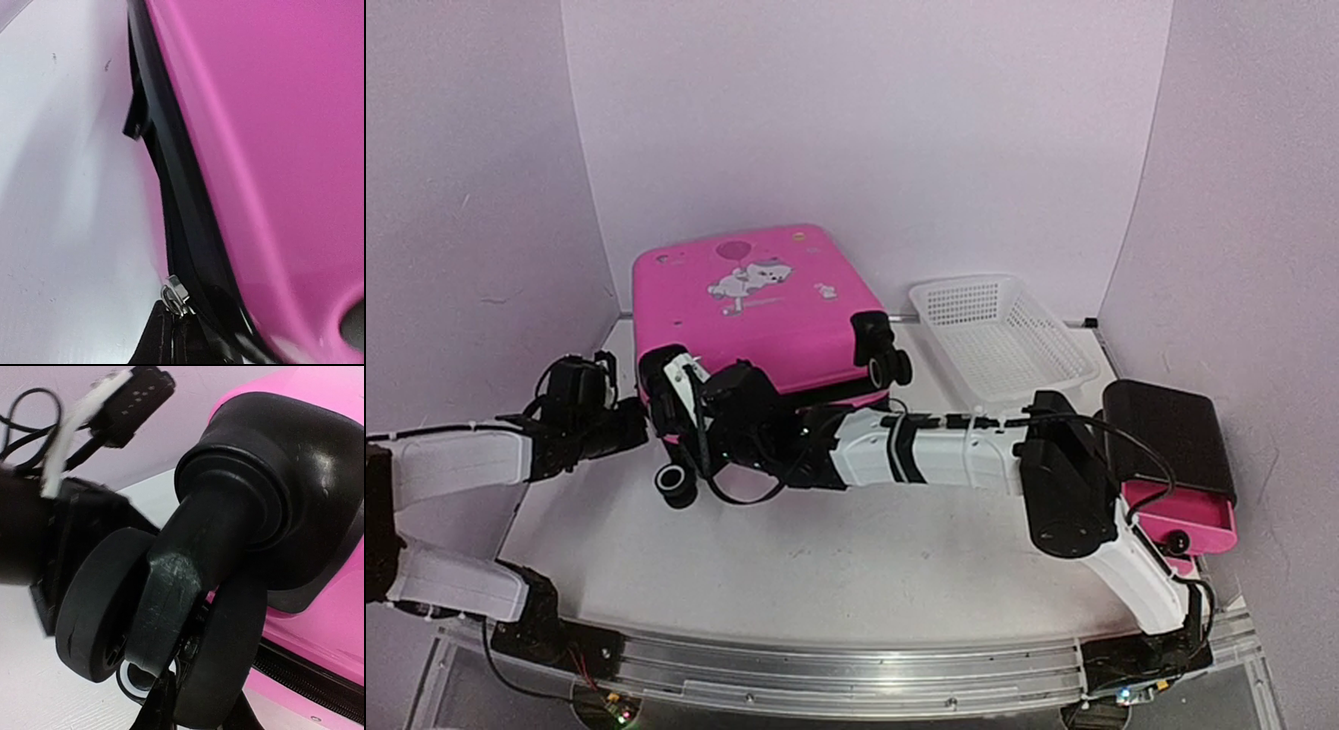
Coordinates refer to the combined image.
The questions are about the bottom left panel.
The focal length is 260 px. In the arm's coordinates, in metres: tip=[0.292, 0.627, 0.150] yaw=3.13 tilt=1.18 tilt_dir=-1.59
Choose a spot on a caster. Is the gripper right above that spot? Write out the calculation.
Caster: pixel (100, 609)
Spot straight below the gripper: (194, 678)
Error right in the image ≈ -0.025 m
Error up in the image ≈ 0.007 m
Image right, in the arm's axes = (cos(yaw), sin(yaw)) = (cos(3.13), sin(3.13)) = (-1.000, 0.012)
Image up, in the arm's axes = (-sin(yaw), cos(yaw)) = (-0.012, -1.000)
Move = error right × image right + error up × image up = -0.025 × (-1.000, 0.012) + 0.007 × (-0.012, -1.000) = (0.025, -0.007) m
New position = tip + move = (0.292, 0.627) + (0.025, -0.007) = (0.317, 0.620) m
Distance to move = √(0.025² + (-0.007)²) = 0.026 m
Lined up (within 0.02 m)? 0.026 ≥ 0.02, so no
